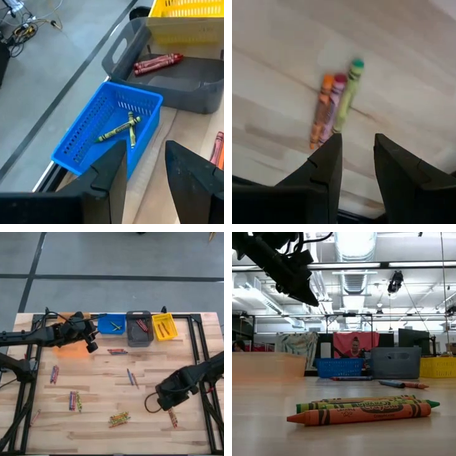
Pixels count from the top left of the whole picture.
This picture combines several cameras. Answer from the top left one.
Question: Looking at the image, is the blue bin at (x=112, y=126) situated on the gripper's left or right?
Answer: left

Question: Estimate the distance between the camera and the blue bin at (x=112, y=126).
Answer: 36.4 centimetres

